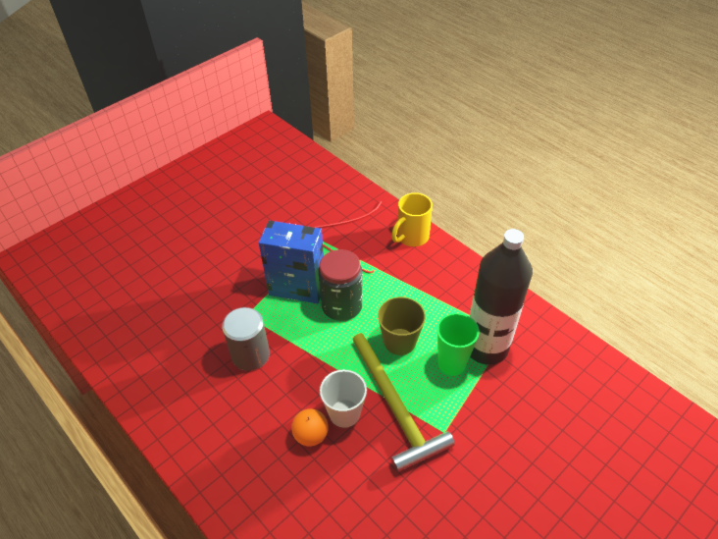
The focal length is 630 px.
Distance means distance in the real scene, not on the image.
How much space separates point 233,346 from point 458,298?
1.550ft

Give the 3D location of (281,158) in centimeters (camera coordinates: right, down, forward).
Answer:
(-19.9, -28.3, 161.5)

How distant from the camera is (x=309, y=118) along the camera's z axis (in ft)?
7.42

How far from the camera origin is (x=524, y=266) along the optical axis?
3.358 ft

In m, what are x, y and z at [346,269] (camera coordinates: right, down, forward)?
(-0.023, 0.000, 1.193)

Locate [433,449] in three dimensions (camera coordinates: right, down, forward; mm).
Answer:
(126, 306, 1070)

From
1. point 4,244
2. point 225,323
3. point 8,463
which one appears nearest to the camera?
point 225,323

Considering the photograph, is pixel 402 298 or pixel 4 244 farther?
pixel 4 244

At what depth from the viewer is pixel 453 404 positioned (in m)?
1.15

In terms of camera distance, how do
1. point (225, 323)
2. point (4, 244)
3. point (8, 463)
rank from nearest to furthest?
point (225, 323) → point (4, 244) → point (8, 463)

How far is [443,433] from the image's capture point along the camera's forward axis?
1092 millimetres

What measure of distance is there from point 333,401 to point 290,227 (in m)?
0.34

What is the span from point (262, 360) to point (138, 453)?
0.77 metres

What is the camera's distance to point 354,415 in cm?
109.0

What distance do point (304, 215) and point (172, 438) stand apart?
0.59m

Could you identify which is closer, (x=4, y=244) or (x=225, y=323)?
(x=225, y=323)

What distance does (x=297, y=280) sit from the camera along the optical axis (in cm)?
126.1

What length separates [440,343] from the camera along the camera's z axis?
44.13 inches

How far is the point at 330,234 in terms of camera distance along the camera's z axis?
1438 mm

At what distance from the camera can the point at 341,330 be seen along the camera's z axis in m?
1.26

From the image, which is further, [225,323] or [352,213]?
[352,213]

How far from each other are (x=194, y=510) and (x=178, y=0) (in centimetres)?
127.8

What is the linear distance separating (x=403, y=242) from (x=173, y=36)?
0.87 m
